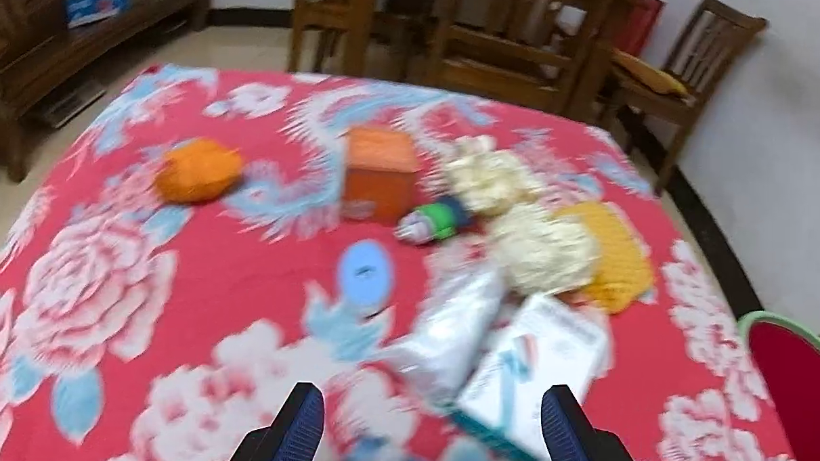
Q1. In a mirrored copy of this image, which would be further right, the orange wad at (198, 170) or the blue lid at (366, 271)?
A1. the orange wad

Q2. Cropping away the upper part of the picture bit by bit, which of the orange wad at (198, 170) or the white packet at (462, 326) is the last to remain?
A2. the white packet

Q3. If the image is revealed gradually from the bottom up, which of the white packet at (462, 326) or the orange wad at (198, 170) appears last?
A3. the orange wad

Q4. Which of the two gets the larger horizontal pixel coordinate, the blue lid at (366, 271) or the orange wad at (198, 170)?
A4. the blue lid

